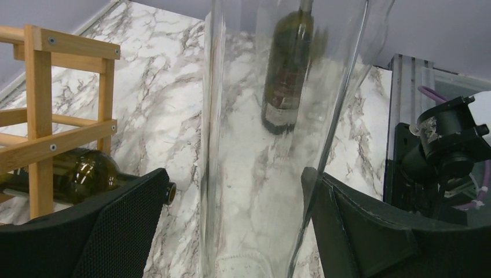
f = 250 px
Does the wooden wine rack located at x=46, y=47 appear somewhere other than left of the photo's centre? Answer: no
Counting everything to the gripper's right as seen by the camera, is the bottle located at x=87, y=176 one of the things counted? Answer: no
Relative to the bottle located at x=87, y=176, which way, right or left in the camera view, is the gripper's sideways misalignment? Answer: right
